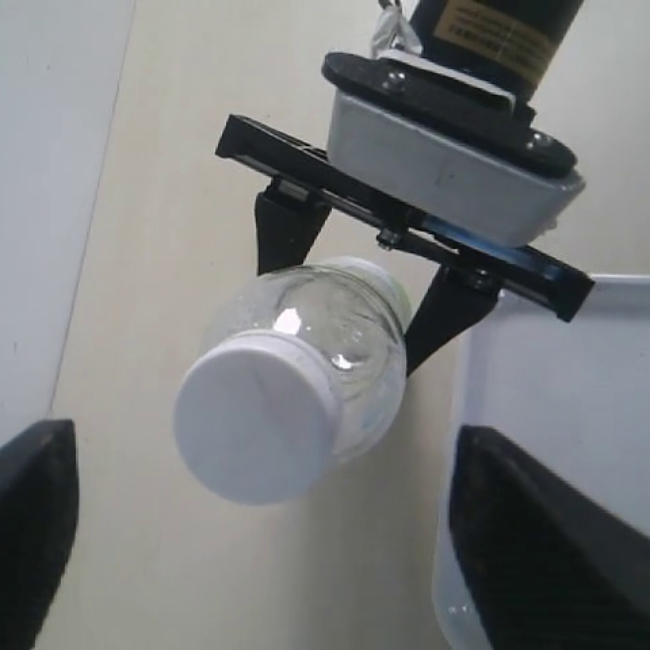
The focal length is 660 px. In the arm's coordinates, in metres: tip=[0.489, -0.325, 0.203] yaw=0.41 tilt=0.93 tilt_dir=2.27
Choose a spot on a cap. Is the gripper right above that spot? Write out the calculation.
Cap: at (255, 424)
Where the gripper would land: (451, 600)
Offset right in the picture ≈ -0.011 m
Offset up in the picture ≈ 0.017 m
Picture right, in the arm's axes = (cos(yaw), sin(yaw)) = (cos(0.41), sin(0.41)) = (0.917, 0.399)
Picture up, in the arm's axes = (-sin(yaw), cos(yaw)) = (-0.399, 0.917)
Move = offset right × picture right + offset up × picture up = -0.011 × (0.917, 0.399) + 0.017 × (-0.399, 0.917) = (-0.017, 0.011) m
New position = tip + move = (0.489, -0.325) + (-0.017, 0.011) = (0.472, -0.314) m
Length of the move = √((-0.017)² + 0.011²) = 0.02025 m
Lined up (within 0.02 m)? 0.02025 ≥ 0.02, so no
